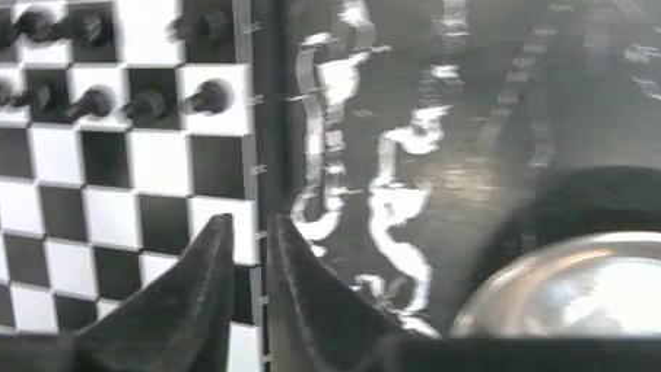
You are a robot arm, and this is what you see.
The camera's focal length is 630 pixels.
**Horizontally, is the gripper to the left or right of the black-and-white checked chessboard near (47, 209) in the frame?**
right

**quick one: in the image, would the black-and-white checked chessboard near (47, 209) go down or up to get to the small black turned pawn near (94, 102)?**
up

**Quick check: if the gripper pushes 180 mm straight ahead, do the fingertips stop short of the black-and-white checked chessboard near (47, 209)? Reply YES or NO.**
NO

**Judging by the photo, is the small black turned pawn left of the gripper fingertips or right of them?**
left

